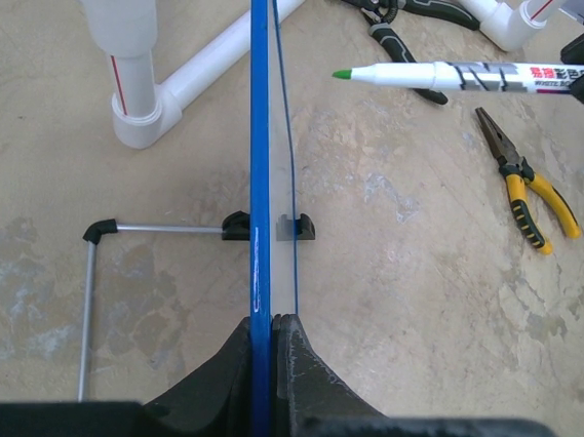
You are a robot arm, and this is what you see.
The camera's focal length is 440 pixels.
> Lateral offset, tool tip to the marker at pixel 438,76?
Right: 5.9 centimetres.
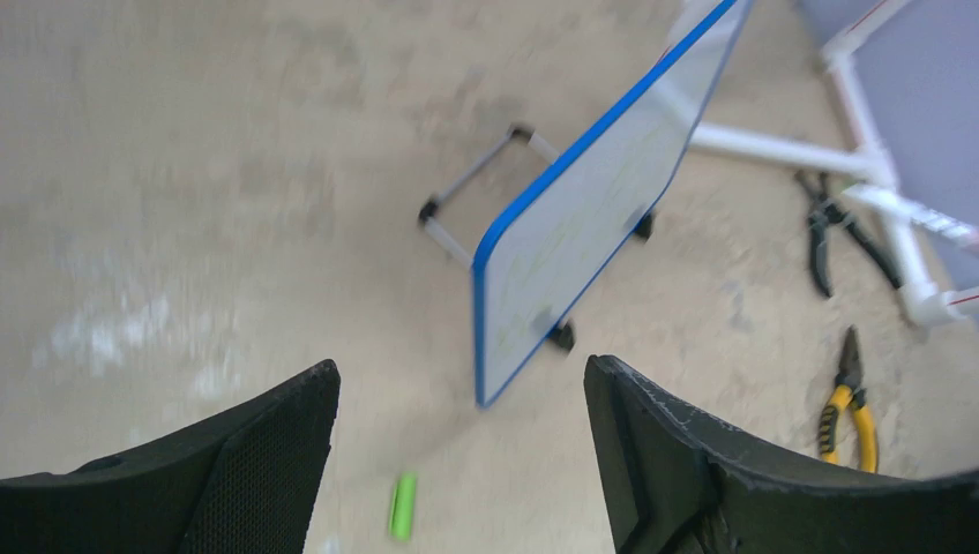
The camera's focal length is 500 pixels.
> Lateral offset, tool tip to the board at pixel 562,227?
Right: 4.4 centimetres.
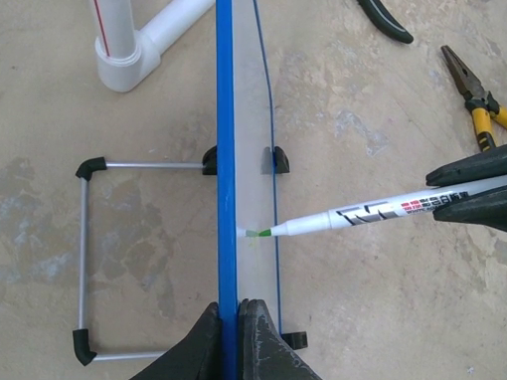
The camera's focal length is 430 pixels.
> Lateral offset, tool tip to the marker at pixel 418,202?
Right: 7.9 centimetres.
